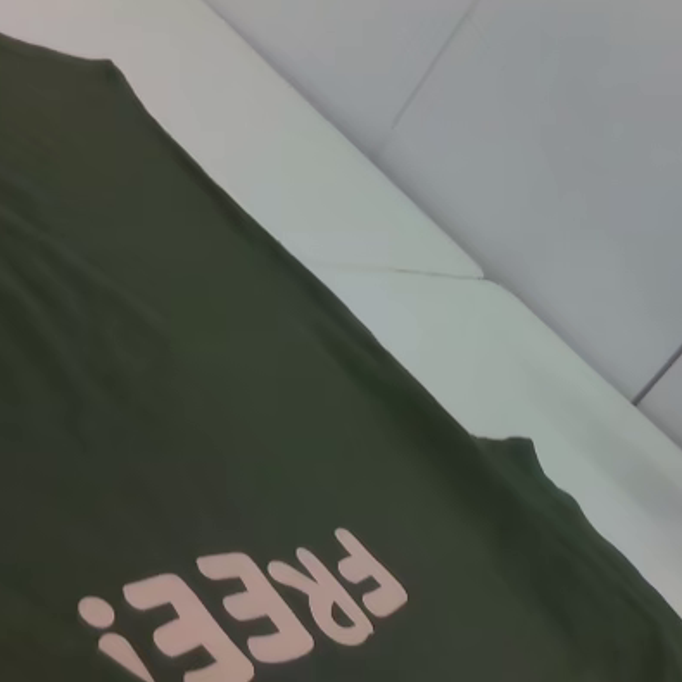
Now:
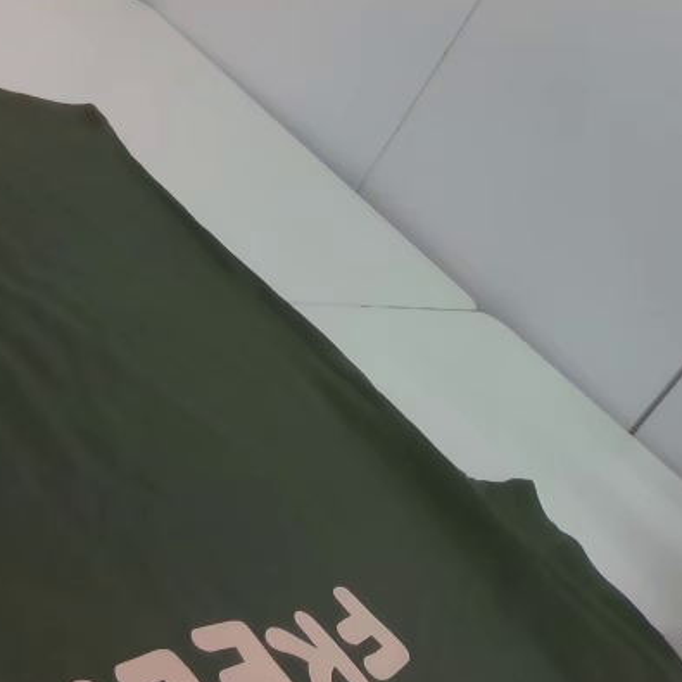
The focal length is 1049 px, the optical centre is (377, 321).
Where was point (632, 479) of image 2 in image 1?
[632, 446]
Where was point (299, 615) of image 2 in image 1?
[301, 551]
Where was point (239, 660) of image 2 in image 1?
[242, 589]
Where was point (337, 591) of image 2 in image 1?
[338, 532]
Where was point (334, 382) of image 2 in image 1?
[340, 338]
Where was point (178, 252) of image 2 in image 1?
[191, 207]
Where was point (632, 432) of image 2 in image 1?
[635, 403]
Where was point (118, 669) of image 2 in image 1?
[126, 588]
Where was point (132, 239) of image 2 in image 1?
[145, 191]
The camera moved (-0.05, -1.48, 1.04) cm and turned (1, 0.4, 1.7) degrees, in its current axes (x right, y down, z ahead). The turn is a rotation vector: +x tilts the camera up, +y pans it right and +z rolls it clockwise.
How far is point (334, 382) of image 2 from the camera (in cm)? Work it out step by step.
Same point in image 1: (340, 338)
Lens distortion: small
Without the rotation = (340, 338) rotated by (-1, -0.4, -1.7) degrees = (333, 358)
Shift in y = 358 - 382 = -24 px
Pixels from centre = 358 - 321 = 37 px
Depth = (focal length * move down - pixels from centre * move ahead) / shift = (1049 * (-1.48) - 37 * 1.04) / (-24) = (-1552.52 - 38.48) / (-24) = -1591 / (-24) = 66.3 cm
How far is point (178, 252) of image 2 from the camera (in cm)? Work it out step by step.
Same point in image 1: (191, 207)
Lens distortion: small
Without the rotation = (191, 207) rotated by (-1, -0.4, -1.7) degrees = (181, 231)
Shift in y = 231 - 252 = -21 px
Pixels from centre = 231 - 321 = -90 px
Depth = (focal length * move down - pixels from centre * move ahead) / shift = (1049 * (-1.48) - (-90) * 1.04) / (-21) = (-1552.52 - (-93.6)) / (-21) = -1458.92 / (-21) = 69.5 cm
